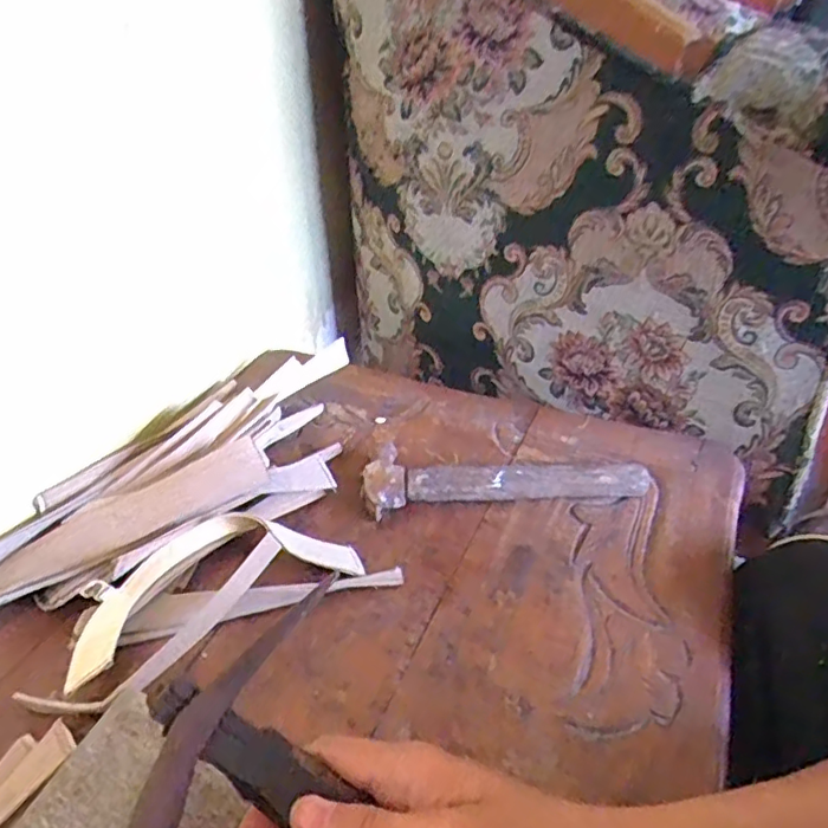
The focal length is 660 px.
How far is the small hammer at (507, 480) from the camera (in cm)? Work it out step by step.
Edge pixels: (361, 493), (647, 470)
True span across the view ≈ 22.0 cm
Span in the image = sqrt((647 - 361)^2 + (493 - 470)^2) = 287 px
Depth = focal length * true span / span in the image = 660 * 22.0 / 287 = 50.6 cm
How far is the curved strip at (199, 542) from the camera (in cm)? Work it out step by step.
Edge pixels: (66, 678), (361, 558)
True span across the view ≈ 20.1 cm
Span in the image = sqrt((361 - 66)^2 + (678 - 558)^2) = 318 px
Depth = focal length * true span / span in the image = 660 * 20.1 / 318 = 41.7 cm
